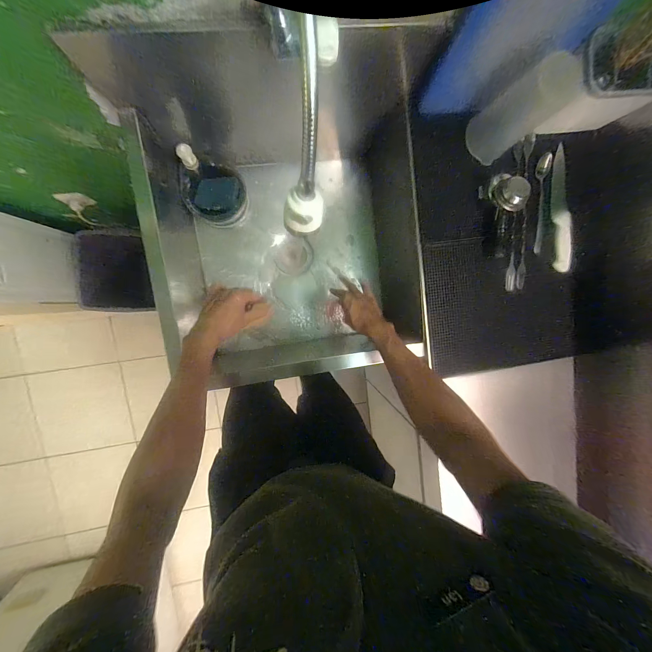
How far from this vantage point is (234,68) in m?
0.61

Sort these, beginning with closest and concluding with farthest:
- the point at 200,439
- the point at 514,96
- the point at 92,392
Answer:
the point at 200,439
the point at 514,96
the point at 92,392

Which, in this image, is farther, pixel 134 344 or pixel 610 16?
pixel 134 344

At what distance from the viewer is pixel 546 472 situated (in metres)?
0.68

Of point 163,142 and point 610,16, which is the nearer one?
point 610,16

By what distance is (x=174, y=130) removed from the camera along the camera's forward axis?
2.057ft

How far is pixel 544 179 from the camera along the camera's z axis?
2.008 feet

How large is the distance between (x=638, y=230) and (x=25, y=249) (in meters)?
1.60

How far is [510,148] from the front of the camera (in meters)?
0.59

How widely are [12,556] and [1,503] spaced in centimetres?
26.8

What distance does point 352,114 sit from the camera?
0.73m

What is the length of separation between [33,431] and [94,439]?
267 mm

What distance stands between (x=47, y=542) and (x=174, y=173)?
1889mm

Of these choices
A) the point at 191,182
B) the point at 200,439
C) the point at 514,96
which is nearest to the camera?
the point at 200,439

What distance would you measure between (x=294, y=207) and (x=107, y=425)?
1.70m

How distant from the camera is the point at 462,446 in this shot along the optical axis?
0.37m

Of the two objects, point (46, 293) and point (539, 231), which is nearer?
point (539, 231)

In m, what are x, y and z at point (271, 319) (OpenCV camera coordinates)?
(-0.158, -0.018, 0.836)

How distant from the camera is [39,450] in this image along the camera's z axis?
56.35 inches

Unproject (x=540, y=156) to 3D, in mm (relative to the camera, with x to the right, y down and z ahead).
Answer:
(453, -358, 604)

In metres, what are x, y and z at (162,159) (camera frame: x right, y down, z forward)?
(-0.364, -0.371, 0.637)

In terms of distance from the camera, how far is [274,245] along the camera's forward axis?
81.5 centimetres

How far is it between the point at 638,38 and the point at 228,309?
0.80m
